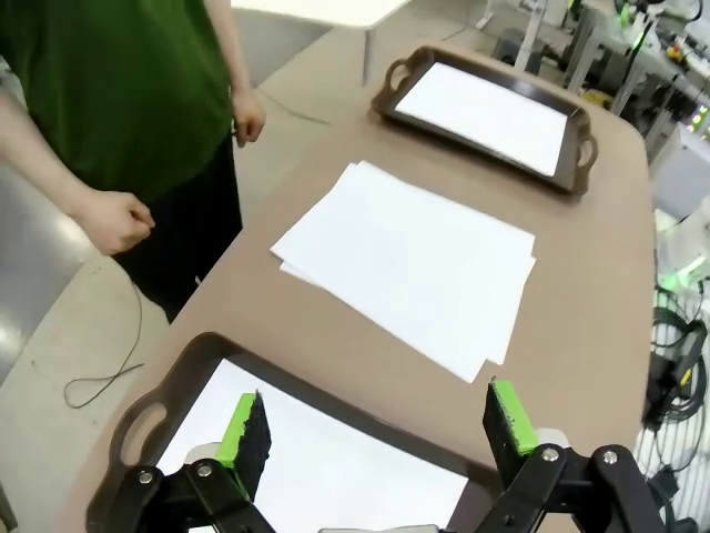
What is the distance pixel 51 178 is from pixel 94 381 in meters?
1.097

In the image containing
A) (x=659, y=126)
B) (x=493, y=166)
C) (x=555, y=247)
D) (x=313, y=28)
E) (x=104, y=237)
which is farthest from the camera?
(x=313, y=28)

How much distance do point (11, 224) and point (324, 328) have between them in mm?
2047

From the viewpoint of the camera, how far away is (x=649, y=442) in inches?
20.46

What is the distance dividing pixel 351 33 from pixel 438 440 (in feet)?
8.848

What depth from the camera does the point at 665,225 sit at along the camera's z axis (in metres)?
0.734

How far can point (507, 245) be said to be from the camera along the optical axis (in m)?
0.534

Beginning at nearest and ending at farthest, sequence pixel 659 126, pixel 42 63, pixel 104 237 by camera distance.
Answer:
pixel 42 63 → pixel 104 237 → pixel 659 126

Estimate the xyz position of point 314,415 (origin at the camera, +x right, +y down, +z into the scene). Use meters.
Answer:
(-0.040, 0.152, 0.403)

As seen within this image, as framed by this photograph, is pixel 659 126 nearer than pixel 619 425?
No

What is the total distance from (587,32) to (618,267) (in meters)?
1.857

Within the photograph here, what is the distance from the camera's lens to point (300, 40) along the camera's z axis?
2.314m

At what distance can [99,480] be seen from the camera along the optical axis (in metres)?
0.345

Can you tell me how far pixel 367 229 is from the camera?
53.2 centimetres

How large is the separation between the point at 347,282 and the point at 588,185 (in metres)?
0.469

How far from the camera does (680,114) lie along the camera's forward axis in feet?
5.144

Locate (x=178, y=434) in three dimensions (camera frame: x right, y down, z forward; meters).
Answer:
(-0.188, 0.176, 0.380)

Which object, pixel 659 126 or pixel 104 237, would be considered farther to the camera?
pixel 659 126

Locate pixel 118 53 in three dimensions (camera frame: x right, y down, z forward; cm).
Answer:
(-29.6, -27.4, 39.3)

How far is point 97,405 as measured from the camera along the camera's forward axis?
46.43 inches

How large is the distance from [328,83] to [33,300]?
185.4 centimetres

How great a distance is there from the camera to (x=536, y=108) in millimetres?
704

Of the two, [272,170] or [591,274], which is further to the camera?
[272,170]
